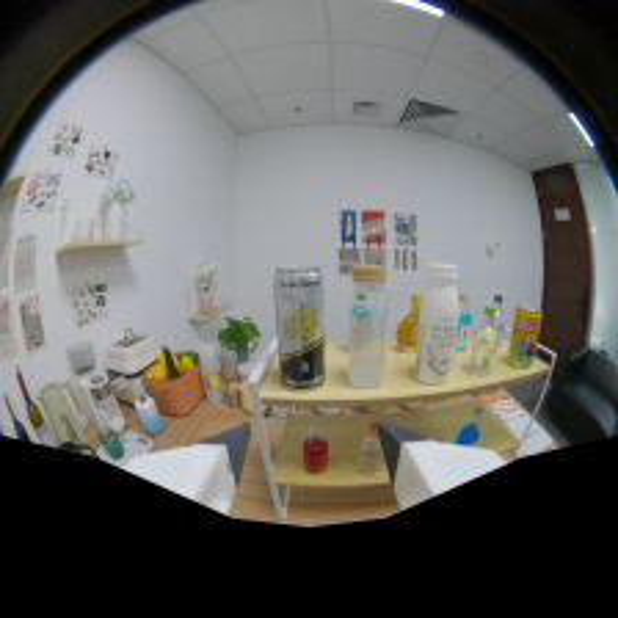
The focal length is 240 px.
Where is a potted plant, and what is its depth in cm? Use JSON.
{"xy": [238, 335], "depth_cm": 146.6}
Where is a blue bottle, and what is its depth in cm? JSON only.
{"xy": [470, 431], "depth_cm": 28.8}
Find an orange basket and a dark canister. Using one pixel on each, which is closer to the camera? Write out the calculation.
Orange basket: pixel (175, 387), depth ≈ 63.5 cm
Dark canister: pixel (299, 329), depth ≈ 25.8 cm
Compare the depths: 25.8 < 63.5
Closer: dark canister
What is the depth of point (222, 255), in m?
1.824
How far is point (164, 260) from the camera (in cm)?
109.1
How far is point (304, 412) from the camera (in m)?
0.723
